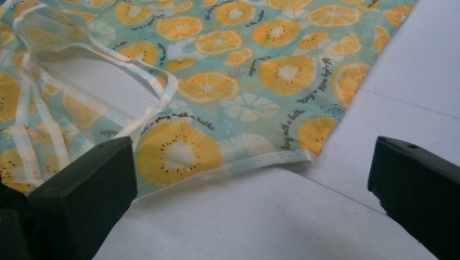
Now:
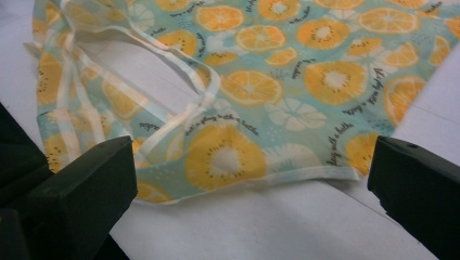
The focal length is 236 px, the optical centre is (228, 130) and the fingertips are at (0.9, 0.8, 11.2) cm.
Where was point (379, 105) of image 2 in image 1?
[329, 91]
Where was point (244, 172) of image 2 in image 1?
[199, 164]
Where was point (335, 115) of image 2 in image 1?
[289, 104]
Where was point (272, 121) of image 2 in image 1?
[227, 115]
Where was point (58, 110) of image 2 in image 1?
[14, 127]
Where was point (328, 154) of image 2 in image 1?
[281, 140]
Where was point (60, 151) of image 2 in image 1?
[14, 164]
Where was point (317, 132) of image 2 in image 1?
[270, 121]
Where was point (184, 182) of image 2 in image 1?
[140, 179]
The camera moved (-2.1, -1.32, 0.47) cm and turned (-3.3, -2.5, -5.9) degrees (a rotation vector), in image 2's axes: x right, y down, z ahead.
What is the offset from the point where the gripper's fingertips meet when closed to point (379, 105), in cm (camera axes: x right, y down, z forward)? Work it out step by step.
Same point in image 1: (329, 91)
Lens distortion: small
Corrected for the turn = (329, 91) rotated by (3.3, 2.5, 5.9) degrees = (347, 87)
Shift in x = 347 − 379 = -32 px
Pixels from centre = 347 − 228 = 119 px
Depth = (focal length × move right − pixels from centre × move ahead) / shift = (236 × (-2.1) − 119 × 0.47) / (-32) = (-495.6 − 55.93) / (-32) = -551.53 / (-32) = 17.2 cm
Right of the camera = (x − centre x) × depth / focal length = (379 − 228) × 17.2 / 236 = 11.0 cm
Down from the camera = (y − centre y) × depth / focal length = (105 − 130) × 17.2 / 236 = -1.8 cm
From the fingertips = (right, down, depth) − fingertips = (11.0, -1.8, 17.2) − (0.9, 0.8, 11.2) = (10.1, -2.6, 6.0) cm
Is that point where the fingertips would close? no
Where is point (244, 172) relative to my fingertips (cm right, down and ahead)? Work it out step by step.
Same point in image 1: (199, 164)
Lens distortion: small
Corrected for the turn = (199, 164) rotated by (3.3, 2.5, 5.9) degrees = (207, 148)
Shift in x = 207 − 244 = -37 px
Pixels from centre = 207 − 228 = -21 px
Depth = (focal length × move right − pixels from centre × move ahead) / shift = (236 × (-2.1) − (-21) × 0.47) / (-37) = (-495.6 − (-9.87)) / (-37) = -485.73 / (-37) = 13.1 cm
Right of the camera = (x − centre x) × depth / focal length = (244 − 228) × 13.1 / 236 = 0.9 cm
Down from the camera = (y − centre y) × depth / focal length = (172 − 130) × 13.1 / 236 = 2.3 cm
From the fingertips = (right, down, depth) − fingertips = (0.9, 2.3, 13.1) − (0.9, 0.8, 11.2) = (0.0, 1.5, 1.9) cm
Is that point where the fingertips would close? no
